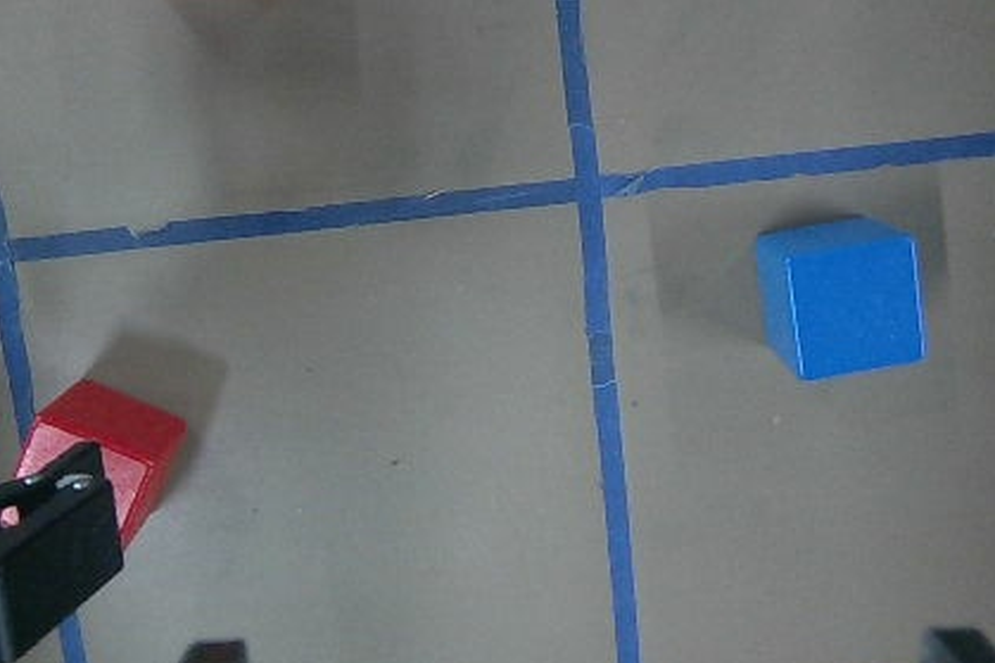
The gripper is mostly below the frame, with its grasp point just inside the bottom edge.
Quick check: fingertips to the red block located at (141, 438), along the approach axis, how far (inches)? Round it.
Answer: approx. 11 inches
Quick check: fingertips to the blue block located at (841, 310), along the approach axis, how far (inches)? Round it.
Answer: approx. 10 inches
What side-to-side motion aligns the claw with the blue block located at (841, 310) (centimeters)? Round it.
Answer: right by 12 centimeters
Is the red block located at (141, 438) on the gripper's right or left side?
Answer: left
